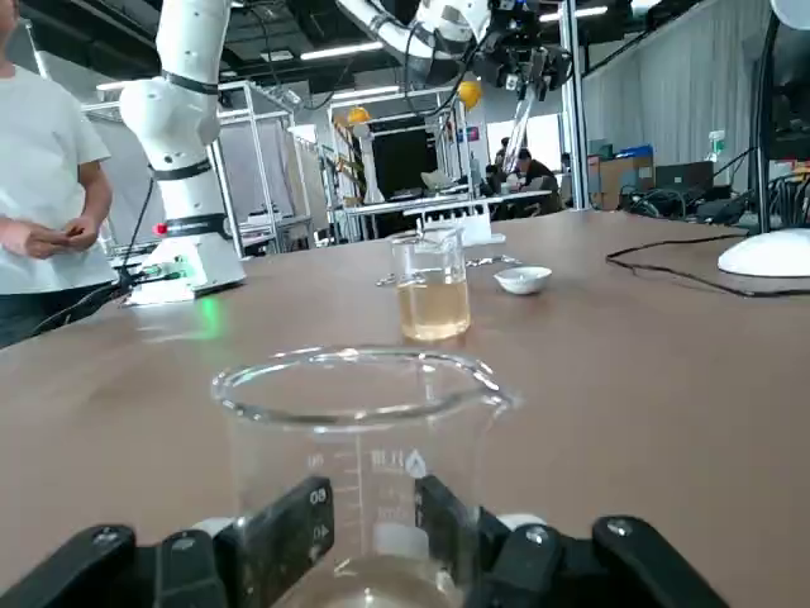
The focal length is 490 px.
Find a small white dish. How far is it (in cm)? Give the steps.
Location: (524, 279)
Edges: (498, 280), (547, 280)
Apparent span = 547 - 498 = 49 px
True span ≈ 5.8 cm
Distance = focal length · true span / apparent span = 490 · 5.8 / 49 = 58.0 cm
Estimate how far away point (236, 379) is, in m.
0.159
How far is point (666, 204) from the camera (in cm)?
118.8
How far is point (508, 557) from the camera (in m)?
0.099
